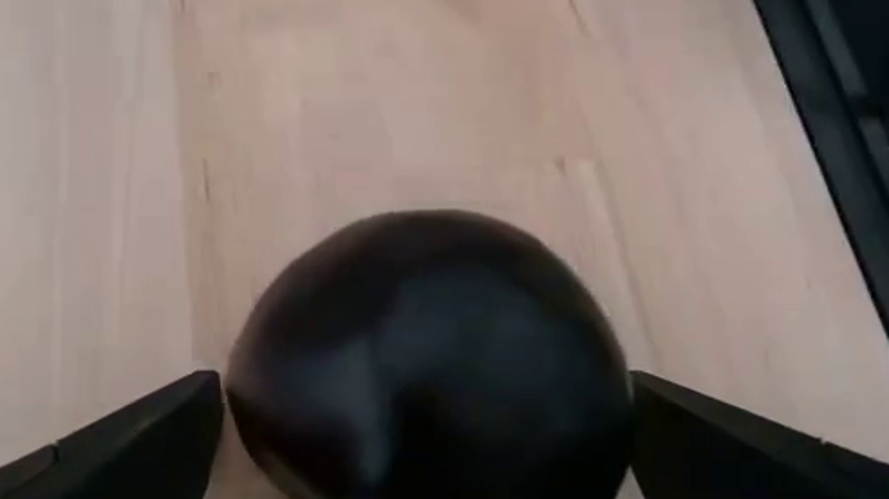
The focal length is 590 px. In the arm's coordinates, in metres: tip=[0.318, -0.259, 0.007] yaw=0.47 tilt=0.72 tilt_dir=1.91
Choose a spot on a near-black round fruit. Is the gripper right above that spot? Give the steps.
Near-black round fruit: at (430, 382)
Going straight down, the gripper lands at: (423, 402)
Gap right in the picture ≈ -0.005 m
Gap up in the picture ≈ -0.003 m
Picture right, in the arm's axes = (cos(yaw), sin(yaw)) = (cos(0.47), sin(0.47)) = (0.892, 0.453)
Picture up, in the arm's axes = (-sin(yaw), cos(yaw)) = (-0.453, 0.892)
Move = gap right × picture right + gap up × picture up = -0.005 × (0.892, 0.453) + (-0.003) × (-0.453, 0.892) = (-0.003, -0.005) m
Goal = tip + move = (0.318, -0.259) + (-0.003, -0.005) = (0.315, -0.264) m
Distance to move = √((-0.003)² + (-0.005)²) = 0.006 m
Lined up (within 0.02 m)? 0.006 < 0.02, so yes
